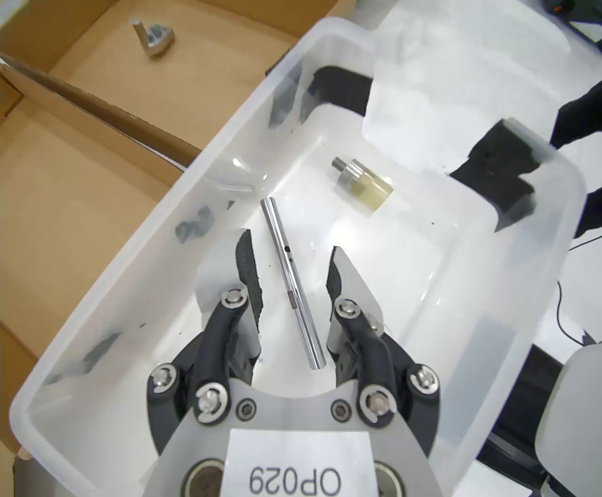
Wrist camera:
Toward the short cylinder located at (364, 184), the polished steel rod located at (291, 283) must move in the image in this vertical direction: up.
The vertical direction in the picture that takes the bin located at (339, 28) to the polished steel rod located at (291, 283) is down.
